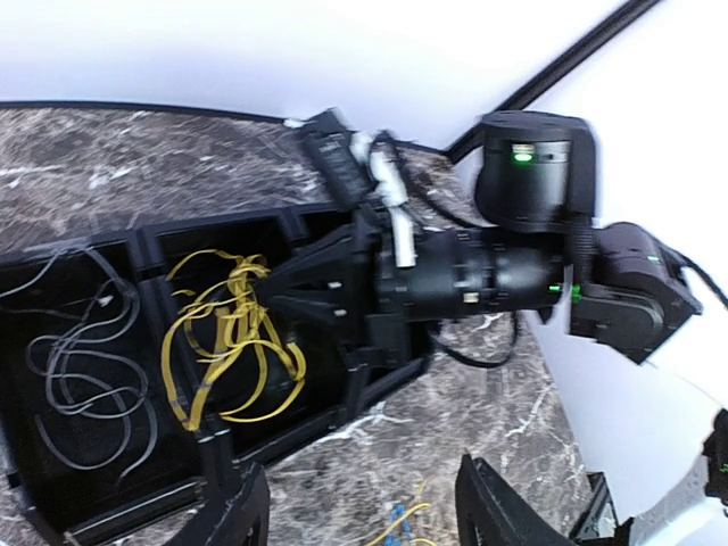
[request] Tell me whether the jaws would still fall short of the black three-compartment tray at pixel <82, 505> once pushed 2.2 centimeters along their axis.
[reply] Yes.
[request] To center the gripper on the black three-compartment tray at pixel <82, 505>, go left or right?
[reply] Left.
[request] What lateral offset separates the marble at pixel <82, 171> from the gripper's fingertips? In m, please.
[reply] 0.252 meters left.
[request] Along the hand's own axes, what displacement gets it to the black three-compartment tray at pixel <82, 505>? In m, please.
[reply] 0.183 meters left, 0.128 meters down and 0.042 meters forward.
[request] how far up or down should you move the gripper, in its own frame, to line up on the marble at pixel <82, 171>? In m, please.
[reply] 0.056 meters up.
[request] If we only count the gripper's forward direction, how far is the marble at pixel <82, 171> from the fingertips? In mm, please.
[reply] Roughly 238 millimeters.
